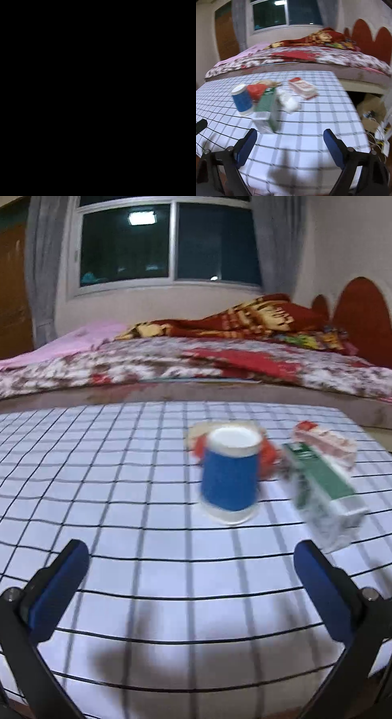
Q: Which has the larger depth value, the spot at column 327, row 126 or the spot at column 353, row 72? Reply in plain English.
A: The spot at column 353, row 72 is the farther one.
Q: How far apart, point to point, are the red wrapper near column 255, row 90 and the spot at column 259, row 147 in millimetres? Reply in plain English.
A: Estimated: 175 mm.
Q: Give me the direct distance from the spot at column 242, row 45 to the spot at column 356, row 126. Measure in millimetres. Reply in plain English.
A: Around 2329 mm.
